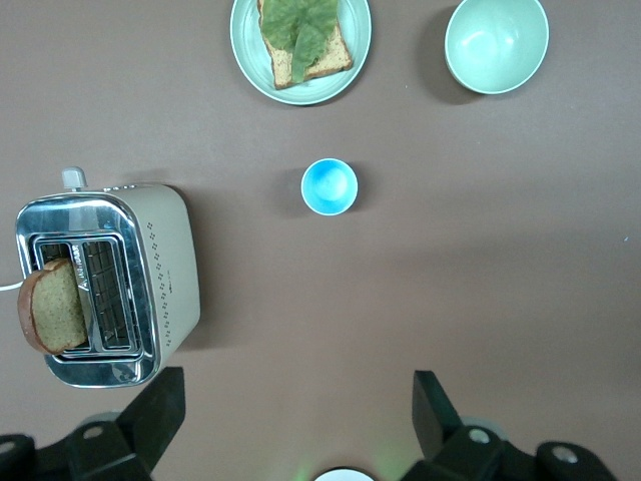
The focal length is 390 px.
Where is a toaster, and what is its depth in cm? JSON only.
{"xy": [125, 239], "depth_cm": 45.2}
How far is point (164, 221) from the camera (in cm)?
52.6
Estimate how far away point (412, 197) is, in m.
0.612
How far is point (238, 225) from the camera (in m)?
0.630
